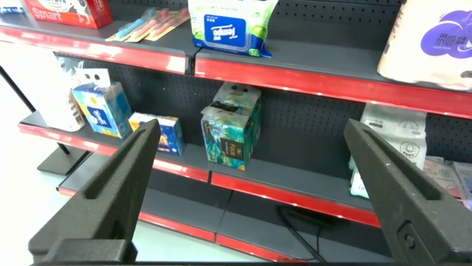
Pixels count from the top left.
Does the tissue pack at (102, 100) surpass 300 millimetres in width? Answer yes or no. no
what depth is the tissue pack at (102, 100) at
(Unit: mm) 740 millimetres
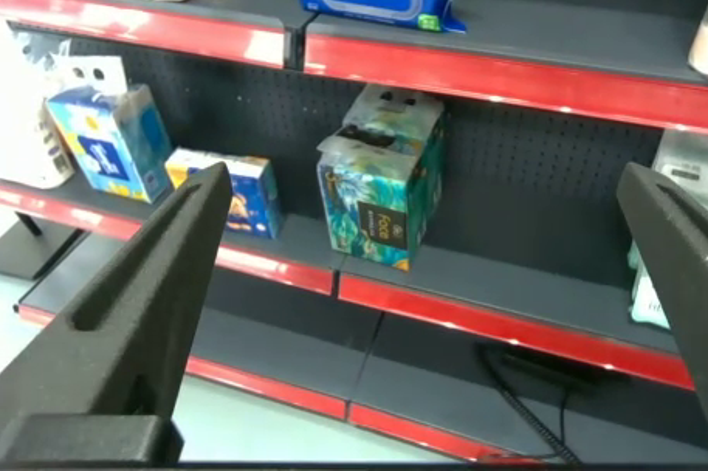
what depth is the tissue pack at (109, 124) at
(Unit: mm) 740 millimetres
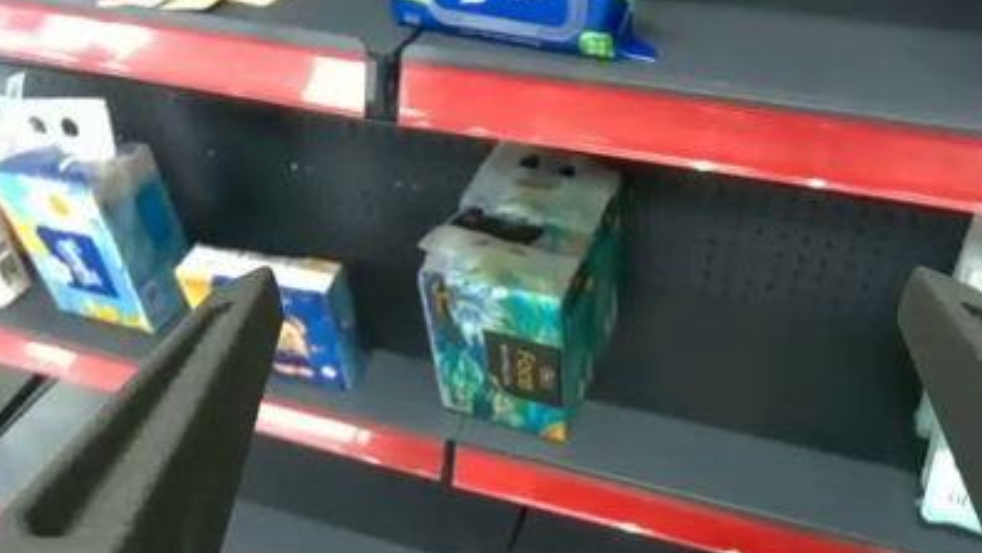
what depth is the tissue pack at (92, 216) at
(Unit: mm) 747 millimetres
